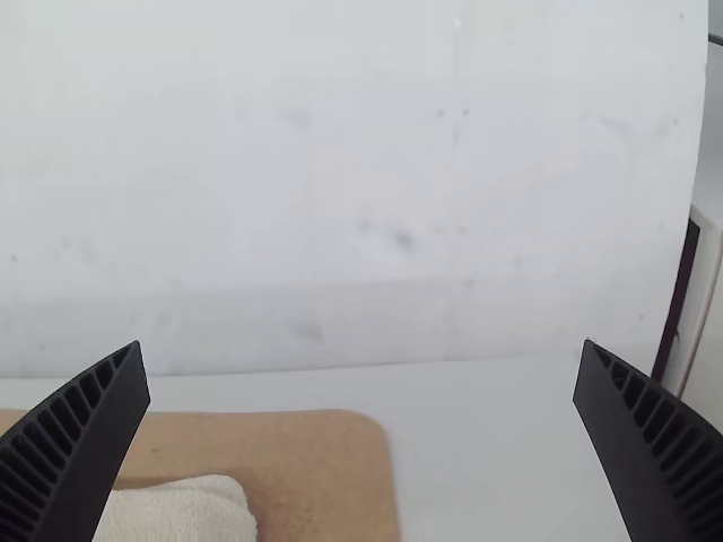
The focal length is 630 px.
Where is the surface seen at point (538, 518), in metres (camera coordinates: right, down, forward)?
(0.114, 0.158, 0.381)

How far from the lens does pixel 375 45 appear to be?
64.6cm

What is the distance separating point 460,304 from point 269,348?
0.265m

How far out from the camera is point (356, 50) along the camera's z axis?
647mm

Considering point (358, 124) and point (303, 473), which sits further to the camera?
point (358, 124)

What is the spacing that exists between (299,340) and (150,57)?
0.425 m

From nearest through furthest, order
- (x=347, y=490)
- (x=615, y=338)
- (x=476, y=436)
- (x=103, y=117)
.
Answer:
(x=347, y=490) < (x=476, y=436) < (x=103, y=117) < (x=615, y=338)

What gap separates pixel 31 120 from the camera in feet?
2.082

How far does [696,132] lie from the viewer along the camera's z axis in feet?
2.379

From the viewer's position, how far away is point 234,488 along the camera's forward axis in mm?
376

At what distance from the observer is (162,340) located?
822 millimetres

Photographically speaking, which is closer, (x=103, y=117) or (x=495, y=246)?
(x=103, y=117)

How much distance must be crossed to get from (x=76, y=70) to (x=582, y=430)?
65.1 cm

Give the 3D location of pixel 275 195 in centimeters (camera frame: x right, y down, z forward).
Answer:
(-11.2, -10.6, 72.8)

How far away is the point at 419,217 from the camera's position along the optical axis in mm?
759

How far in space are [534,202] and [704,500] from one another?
0.707 meters

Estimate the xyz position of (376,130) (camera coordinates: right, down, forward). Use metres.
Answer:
(0.008, -0.178, 0.698)

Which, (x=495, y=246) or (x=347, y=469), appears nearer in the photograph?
(x=347, y=469)

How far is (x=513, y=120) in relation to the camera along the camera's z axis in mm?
703

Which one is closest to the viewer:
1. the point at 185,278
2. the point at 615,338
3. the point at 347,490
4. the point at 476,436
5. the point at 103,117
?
the point at 347,490

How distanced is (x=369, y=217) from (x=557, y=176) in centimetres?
24.2

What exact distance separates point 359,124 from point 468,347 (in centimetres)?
35.3

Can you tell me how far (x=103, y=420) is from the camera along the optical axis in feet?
0.363
